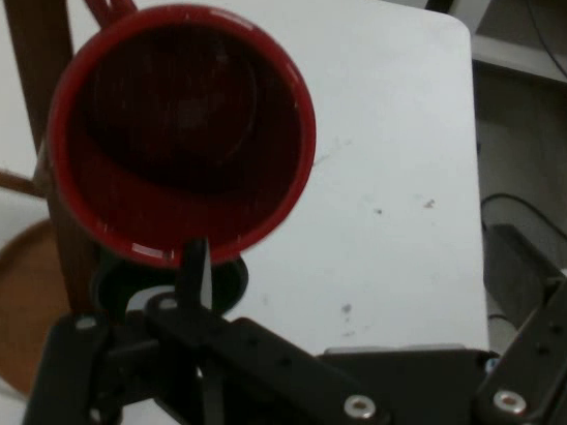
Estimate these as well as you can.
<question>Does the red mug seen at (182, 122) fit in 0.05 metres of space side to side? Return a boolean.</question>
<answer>false</answer>
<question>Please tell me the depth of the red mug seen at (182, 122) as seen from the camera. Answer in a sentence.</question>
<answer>From the viewpoint of this photo, the red mug seen at (182, 122) is 31.4 centimetres away.</answer>
